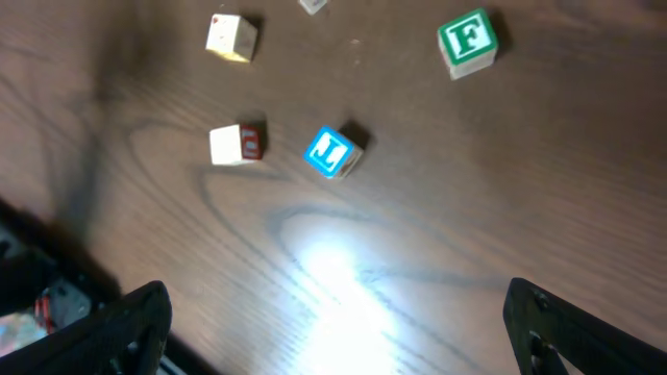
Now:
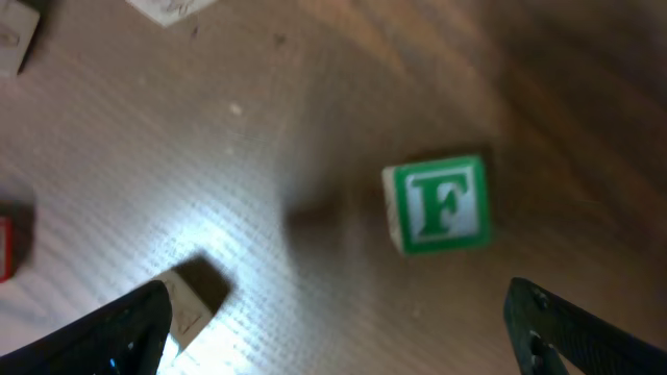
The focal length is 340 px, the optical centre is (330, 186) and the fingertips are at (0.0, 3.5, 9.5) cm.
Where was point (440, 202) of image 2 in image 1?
[466, 35]
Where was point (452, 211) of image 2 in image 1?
[474, 38]
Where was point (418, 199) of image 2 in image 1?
[454, 38]
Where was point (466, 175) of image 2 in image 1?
[477, 18]
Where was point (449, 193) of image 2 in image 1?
[470, 29]
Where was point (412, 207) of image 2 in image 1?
[452, 43]
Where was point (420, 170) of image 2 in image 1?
[452, 24]
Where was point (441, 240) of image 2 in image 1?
[471, 52]
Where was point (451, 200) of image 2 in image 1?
[472, 33]
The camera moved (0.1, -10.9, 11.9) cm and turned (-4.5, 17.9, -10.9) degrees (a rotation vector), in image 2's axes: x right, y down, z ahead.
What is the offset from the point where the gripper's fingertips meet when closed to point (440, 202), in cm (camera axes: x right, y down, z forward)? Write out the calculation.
Match in image 1: (466, 35)
Lens distortion: small
With the camera's turn undone = (466, 35) rotated by (4.5, -17.9, 10.9) degrees = (383, 34)
Disparity in y = 34 - 202 = -168 px
Pixels from centre = 34 - 186 = -152 px
Depth = (focal length · move down - pixels from centre · move ahead) / disparity = (340 · (-10.9) - (-152) · 11.9) / (-168) = (-3706 - (-1808.8)) / (-168) = -1897.2 / (-168) = 11.3 cm
Right of the camera = (x - centre x) · depth / focal length = (440 - 330) · 11.3 / 340 = 3.7 cm
Down from the camera = (y - centre y) · depth / focal length = (202 - 186) · 11.3 / 340 = 0.5 cm
Offset = (right, down, depth) - fingertips = (3.7, 0.5, 11.3) - (0.0, 3.5, 9.5) = (3.7, -3.0, 1.8) cm
Between the fingers? no
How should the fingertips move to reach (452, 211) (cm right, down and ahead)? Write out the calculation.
Match in image 1: (474, 38)
Lens distortion: small
With the camera's turn undone = (474, 38) rotated by (4.5, -17.9, 10.9) degrees = (389, 39)
Disparity in y = 39 - 211 = -172 px
Pixels from centre = 39 - 186 = -147 px
Depth = (focal length · move down - pixels from centre · move ahead) / disparity = (340 · (-10.9) - (-147) · 11.9) / (-172) = (-3706 - (-1749.3)) / (-172) = -1956.7 / (-172) = 11.4 cm
Right of the camera = (x - centre x) · depth / focal length = (452 - 330) · 11.4 / 340 = 4.1 cm
Down from the camera = (y - centre y) · depth / focal length = (211 - 186) · 11.4 / 340 = 0.8 cm
Offset = (right, down, depth) - fingertips = (4.1, 0.8, 11.4) - (0.0, 3.5, 9.5) = (4.1, -2.7, 1.9) cm
Between the fingers? no
